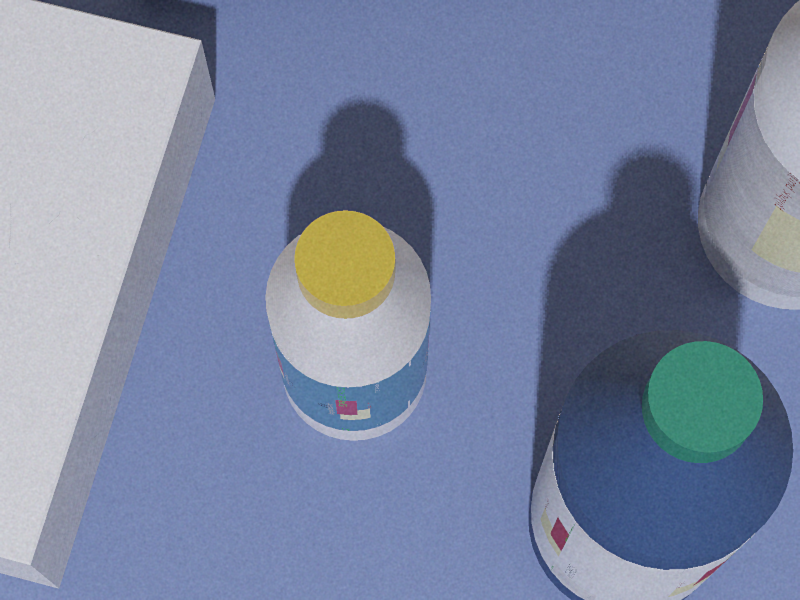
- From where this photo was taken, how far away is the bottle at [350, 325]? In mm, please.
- It's 547 millimeters away.
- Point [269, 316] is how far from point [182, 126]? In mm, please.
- 106 millimeters or so.
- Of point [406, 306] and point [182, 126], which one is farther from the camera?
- Point [182, 126], it's more distant.
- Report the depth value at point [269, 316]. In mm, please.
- Roughly 567 millimeters from the viewpoint.
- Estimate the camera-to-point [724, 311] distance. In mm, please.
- It's 661 millimeters away.
